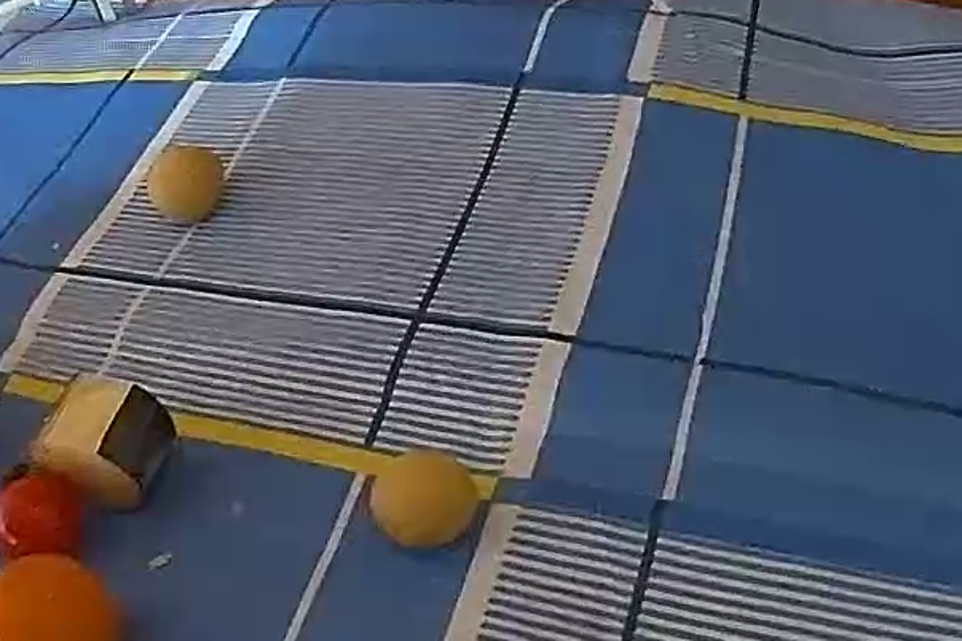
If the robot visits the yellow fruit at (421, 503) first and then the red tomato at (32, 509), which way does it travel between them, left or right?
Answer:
left
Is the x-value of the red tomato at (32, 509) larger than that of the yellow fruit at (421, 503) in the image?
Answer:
no
